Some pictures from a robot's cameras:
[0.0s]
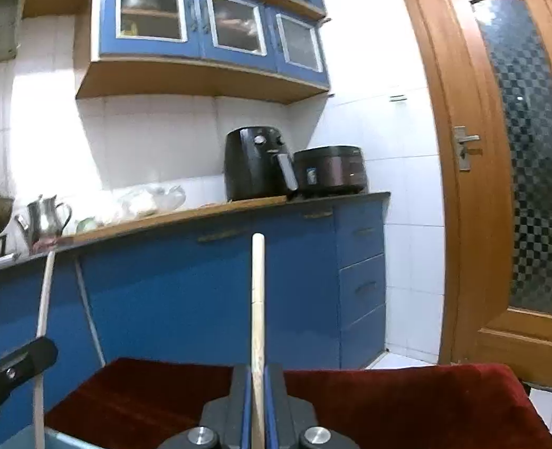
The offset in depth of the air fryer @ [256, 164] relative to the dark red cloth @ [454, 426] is 93cm.
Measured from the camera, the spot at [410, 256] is 136cm away.
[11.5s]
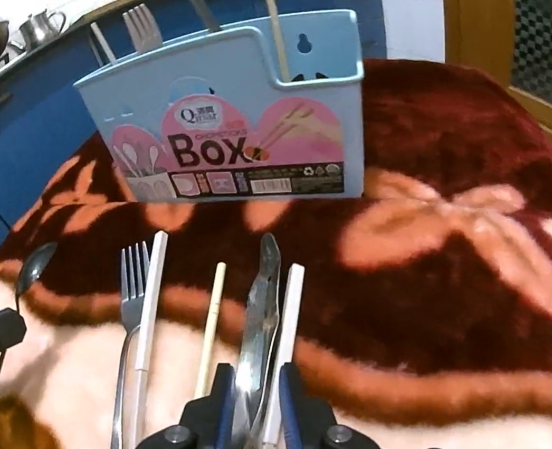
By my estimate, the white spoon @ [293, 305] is 15cm from the camera.
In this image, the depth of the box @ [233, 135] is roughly 19cm.
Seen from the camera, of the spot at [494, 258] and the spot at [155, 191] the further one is the spot at [155, 191].
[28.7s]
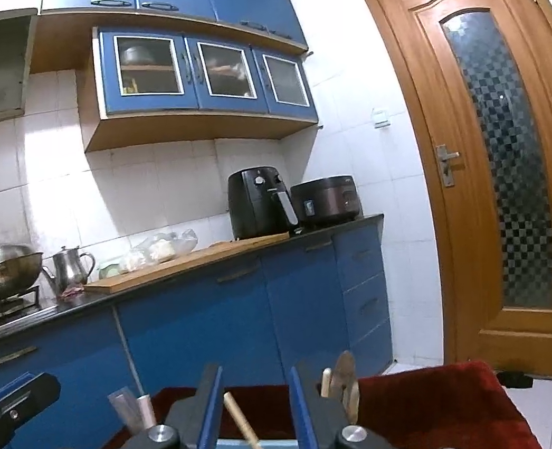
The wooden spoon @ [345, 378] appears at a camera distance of 19cm.
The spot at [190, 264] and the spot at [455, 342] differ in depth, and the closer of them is the spot at [190, 264].
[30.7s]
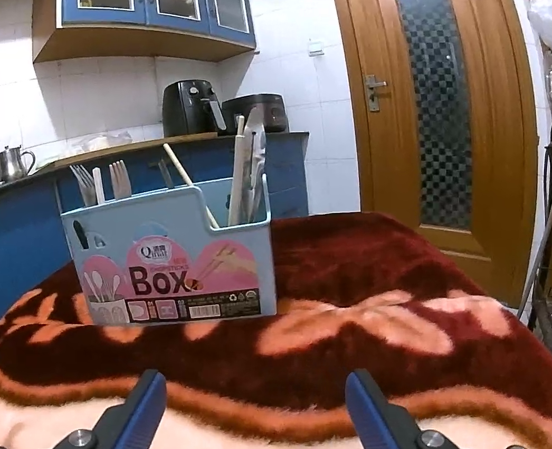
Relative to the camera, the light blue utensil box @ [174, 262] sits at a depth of 25cm.
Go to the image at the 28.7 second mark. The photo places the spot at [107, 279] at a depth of 86cm.
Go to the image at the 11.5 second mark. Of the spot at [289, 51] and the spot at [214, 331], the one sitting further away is the spot at [289, 51].
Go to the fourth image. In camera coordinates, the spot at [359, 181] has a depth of 155cm.
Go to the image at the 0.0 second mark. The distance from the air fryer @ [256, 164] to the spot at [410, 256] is 77cm.
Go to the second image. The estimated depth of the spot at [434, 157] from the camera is 23cm.
